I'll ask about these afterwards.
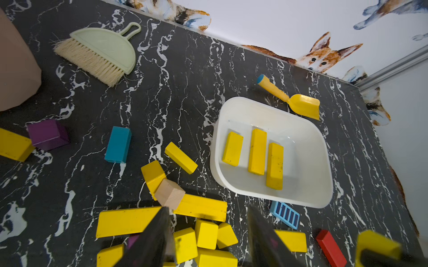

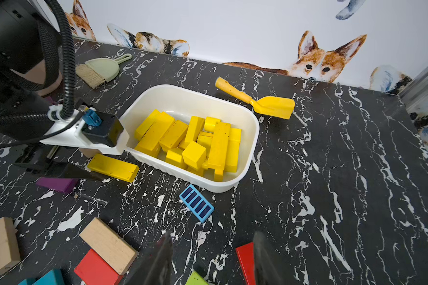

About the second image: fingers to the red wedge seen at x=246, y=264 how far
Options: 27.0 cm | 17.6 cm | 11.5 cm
17.6 cm
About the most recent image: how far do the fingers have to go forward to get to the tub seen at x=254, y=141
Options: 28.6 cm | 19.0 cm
19.0 cm
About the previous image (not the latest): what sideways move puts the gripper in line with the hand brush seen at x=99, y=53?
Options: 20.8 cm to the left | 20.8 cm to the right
20.8 cm to the left
